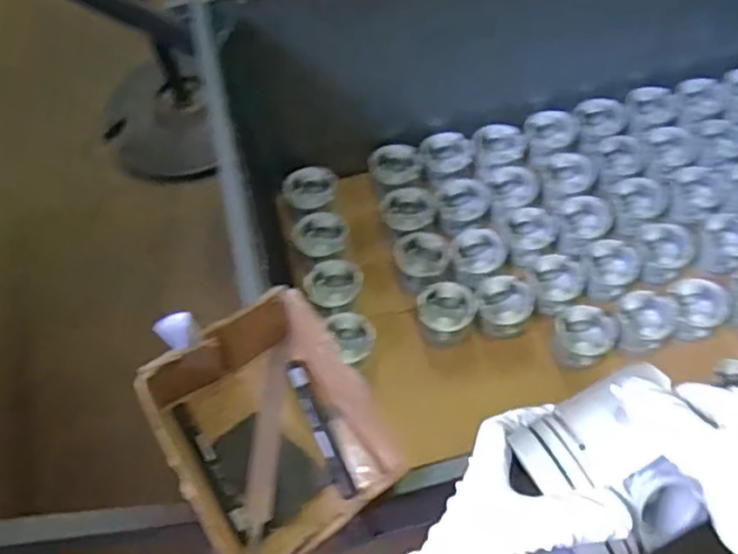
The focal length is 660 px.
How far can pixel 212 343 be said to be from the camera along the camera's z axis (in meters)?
0.589

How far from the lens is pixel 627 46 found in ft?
4.108

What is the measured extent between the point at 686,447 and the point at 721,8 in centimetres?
116.3

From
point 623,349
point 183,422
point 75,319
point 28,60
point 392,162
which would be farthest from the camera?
point 28,60

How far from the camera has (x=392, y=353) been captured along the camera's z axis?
3.760 ft

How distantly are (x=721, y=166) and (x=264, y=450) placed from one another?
3.399 ft

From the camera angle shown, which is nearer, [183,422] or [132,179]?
[183,422]

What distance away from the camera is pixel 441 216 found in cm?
121.1

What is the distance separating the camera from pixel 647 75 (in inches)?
51.61

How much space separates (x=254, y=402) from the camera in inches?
25.63

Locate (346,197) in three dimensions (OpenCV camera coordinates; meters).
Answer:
(-0.045, -0.160, 1.329)

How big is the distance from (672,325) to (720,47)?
0.594 m

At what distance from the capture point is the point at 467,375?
113.0cm

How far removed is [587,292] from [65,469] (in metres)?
1.095

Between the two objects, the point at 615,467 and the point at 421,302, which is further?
the point at 421,302

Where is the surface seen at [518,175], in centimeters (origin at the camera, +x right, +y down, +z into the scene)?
(28.0, -19.1, 123.4)

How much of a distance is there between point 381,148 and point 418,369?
42.9cm

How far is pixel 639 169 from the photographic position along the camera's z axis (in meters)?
1.221

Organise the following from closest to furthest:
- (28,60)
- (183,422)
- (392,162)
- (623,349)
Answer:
1. (183,422)
2. (623,349)
3. (392,162)
4. (28,60)

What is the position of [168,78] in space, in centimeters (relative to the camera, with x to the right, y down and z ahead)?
(-47.3, -47.0, 158.6)

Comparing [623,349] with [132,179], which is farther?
[132,179]

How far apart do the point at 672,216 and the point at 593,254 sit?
0.181 m

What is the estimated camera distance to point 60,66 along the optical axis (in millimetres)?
1836
